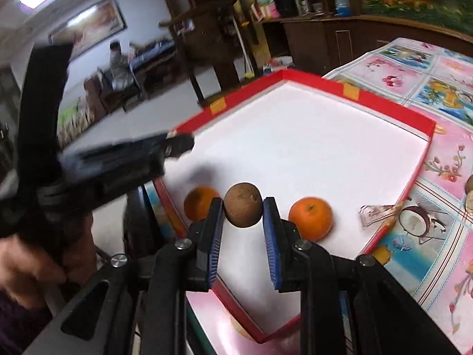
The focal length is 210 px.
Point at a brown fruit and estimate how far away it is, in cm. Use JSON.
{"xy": [243, 205], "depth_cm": 10.7}
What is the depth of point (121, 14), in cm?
348.2
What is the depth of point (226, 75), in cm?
111.9
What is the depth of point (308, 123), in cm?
25.1
